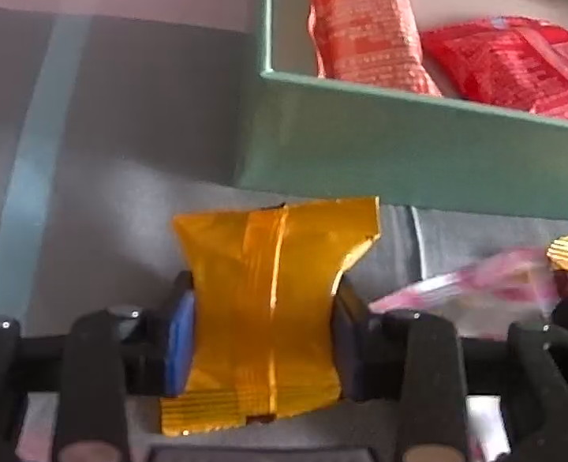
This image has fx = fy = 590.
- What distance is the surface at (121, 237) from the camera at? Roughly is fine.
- roughly 7 inches
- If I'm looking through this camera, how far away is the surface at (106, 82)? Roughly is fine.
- roughly 8 inches
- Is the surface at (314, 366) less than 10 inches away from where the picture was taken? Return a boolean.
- true
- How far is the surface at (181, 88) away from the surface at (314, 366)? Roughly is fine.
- roughly 5 inches
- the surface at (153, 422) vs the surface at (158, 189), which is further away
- the surface at (158, 189)
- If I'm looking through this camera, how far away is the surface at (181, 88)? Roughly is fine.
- roughly 8 inches
